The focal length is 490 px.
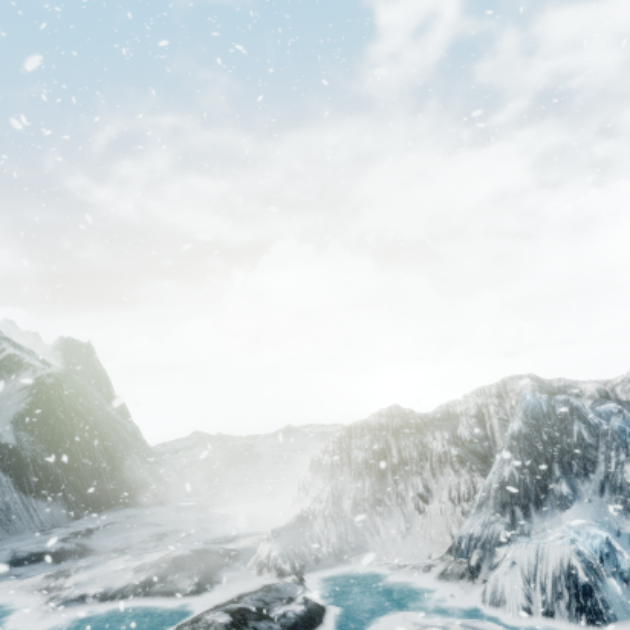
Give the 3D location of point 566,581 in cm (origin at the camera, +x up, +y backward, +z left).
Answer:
(-644, -1168, -602)

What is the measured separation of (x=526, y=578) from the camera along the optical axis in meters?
12.3

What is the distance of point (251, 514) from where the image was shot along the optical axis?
95.4 feet

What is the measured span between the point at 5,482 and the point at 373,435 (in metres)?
22.8

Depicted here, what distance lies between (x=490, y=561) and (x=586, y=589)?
356 centimetres

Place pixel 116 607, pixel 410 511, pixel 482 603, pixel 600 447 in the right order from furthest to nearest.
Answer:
pixel 410 511 > pixel 600 447 > pixel 116 607 > pixel 482 603

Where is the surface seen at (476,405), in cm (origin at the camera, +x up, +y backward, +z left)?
(-438, -2316, -761)

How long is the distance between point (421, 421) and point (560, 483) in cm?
674

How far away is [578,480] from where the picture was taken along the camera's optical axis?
53.9ft

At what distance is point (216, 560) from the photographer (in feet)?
58.2

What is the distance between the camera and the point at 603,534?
44.1 feet

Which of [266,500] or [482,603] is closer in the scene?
[482,603]

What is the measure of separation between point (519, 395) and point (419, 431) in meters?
5.03

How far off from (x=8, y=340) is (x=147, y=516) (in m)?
24.4

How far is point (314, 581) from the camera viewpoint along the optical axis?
1574 cm

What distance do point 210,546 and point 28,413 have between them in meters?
20.6

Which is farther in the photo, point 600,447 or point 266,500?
point 266,500

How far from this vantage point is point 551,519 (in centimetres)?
1533

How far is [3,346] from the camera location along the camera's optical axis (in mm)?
41332

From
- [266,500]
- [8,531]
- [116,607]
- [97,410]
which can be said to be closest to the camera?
[116,607]

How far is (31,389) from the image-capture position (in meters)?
36.0

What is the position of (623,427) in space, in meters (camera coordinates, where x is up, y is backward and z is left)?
(-3.99, -17.20, -10.75)
